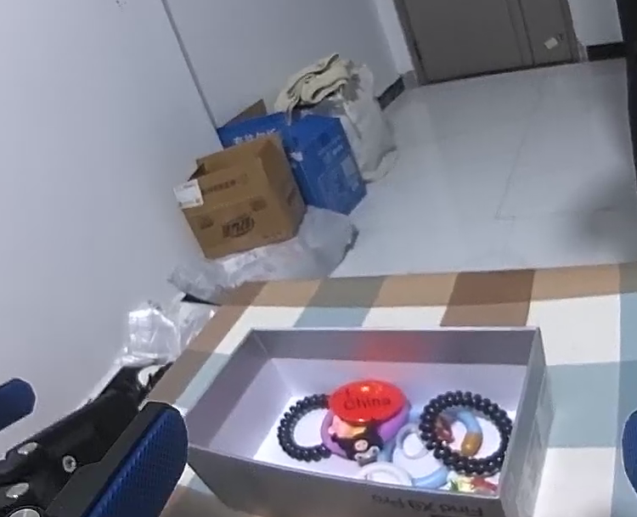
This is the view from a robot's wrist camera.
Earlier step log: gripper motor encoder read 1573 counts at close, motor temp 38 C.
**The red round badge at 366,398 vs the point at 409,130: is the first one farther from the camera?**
no

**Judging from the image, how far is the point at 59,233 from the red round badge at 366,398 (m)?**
1.01 m

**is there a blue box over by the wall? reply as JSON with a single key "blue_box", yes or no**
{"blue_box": "yes"}

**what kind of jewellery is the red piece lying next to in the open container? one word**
Bracelets

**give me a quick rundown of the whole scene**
An open grey box holding black beaded bracelets, other coloured rings and a red piece marked "China" sits on a checked cloth. Behind it, a brown cardboard box, a blue box and plastic bags are piled on the floor against a white wall. There's a grey door at the far end of the room.

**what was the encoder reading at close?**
The encoder read 1573 counts at close.

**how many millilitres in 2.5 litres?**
2500 mL

